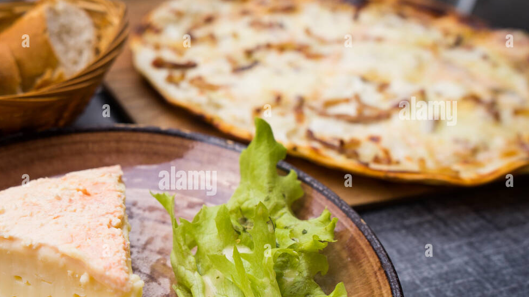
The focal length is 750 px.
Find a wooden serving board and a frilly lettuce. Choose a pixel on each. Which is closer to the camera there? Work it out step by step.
Wooden serving board: at (185, 120), depth ≈ 41.2 cm
Frilly lettuce: at (256, 272), depth ≈ 27.5 cm
Depths: 27.5 < 41.2
Closer to the camera: frilly lettuce
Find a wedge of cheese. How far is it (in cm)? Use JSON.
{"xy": [47, 255], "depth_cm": 27.8}
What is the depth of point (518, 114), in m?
0.414
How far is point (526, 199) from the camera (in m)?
0.379
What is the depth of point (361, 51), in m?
0.464
